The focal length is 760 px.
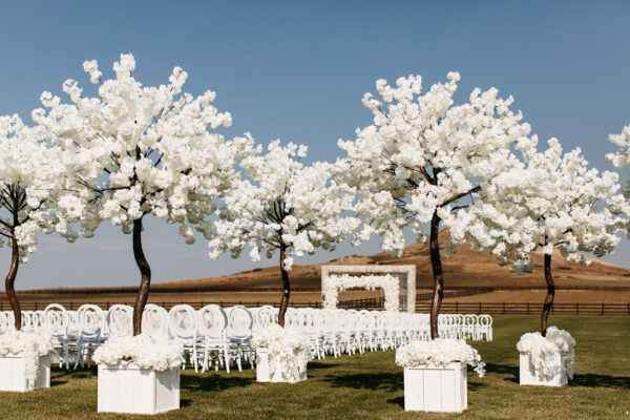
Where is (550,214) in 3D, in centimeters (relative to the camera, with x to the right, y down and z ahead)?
(445, 9, 1430)

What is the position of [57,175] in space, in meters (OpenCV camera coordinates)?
(-3.73, -0.49, 10.95)

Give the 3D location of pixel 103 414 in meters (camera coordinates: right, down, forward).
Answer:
(-2.68, 2.59, 9.60)

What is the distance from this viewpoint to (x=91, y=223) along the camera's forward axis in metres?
11.7

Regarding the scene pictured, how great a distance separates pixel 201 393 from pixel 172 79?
4.87 m

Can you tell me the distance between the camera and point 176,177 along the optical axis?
35.6 feet

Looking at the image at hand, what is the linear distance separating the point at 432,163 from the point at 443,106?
2.93ft

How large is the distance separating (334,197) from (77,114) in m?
6.68

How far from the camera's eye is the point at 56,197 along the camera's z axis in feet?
48.3

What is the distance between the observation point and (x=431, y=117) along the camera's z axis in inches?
455

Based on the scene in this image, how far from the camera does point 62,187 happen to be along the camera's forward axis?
11.6 metres

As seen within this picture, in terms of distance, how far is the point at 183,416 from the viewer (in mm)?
9492

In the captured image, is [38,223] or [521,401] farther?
[38,223]

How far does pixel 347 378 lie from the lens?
555 inches

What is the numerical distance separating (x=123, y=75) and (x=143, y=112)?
0.72m

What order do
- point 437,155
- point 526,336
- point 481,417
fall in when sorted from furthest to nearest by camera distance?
point 526,336, point 437,155, point 481,417

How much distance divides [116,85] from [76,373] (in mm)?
6613

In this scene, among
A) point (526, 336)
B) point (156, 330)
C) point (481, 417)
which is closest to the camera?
point (481, 417)

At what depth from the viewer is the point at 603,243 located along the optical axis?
45.9ft

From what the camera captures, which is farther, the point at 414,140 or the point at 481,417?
the point at 414,140

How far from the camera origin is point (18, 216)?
16016mm

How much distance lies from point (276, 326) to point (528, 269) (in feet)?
17.7

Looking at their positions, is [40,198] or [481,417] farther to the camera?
[40,198]
